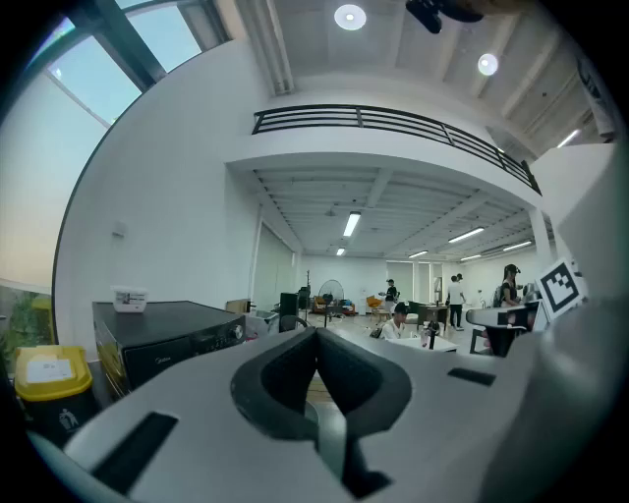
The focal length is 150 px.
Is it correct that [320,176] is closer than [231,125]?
No

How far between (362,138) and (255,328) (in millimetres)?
2778

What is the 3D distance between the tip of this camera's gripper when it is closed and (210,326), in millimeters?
587

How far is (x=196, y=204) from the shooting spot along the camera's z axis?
122.4 cm

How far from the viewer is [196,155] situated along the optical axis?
108.4cm

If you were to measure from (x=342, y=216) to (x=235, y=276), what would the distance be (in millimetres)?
2594

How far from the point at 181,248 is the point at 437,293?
673.8 cm

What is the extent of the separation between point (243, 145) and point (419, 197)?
298.6 centimetres

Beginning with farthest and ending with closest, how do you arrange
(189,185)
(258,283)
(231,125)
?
(258,283)
(231,125)
(189,185)

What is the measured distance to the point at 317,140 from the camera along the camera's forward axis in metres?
1.467

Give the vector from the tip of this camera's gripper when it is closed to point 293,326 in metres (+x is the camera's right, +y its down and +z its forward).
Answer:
(-0.385, 1.393, 2.705)

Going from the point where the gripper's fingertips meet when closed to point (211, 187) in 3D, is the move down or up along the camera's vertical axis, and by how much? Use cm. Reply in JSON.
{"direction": "up", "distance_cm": 82.2}

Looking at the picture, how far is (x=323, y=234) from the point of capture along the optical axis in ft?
14.914

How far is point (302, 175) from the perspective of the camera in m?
2.184

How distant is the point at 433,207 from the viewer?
2.476 m

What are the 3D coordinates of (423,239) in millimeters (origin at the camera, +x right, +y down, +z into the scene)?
(3427, -491, 3958)

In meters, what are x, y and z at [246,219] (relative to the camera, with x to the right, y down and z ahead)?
(-1.061, -0.574, 2.247)

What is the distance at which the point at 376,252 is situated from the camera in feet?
17.534

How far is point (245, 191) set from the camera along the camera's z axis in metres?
2.111

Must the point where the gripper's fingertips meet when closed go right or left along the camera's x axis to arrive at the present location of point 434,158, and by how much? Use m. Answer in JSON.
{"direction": "right", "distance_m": 1.441}

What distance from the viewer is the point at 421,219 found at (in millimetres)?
3027

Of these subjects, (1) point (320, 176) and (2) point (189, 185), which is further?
(1) point (320, 176)

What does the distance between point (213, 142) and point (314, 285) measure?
4.946 m

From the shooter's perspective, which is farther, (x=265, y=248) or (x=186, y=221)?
(x=265, y=248)

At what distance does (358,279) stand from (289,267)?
2.536 m

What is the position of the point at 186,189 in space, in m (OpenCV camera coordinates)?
(-1.169, -0.615, 1.070)

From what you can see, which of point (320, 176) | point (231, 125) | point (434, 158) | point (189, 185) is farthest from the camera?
point (320, 176)
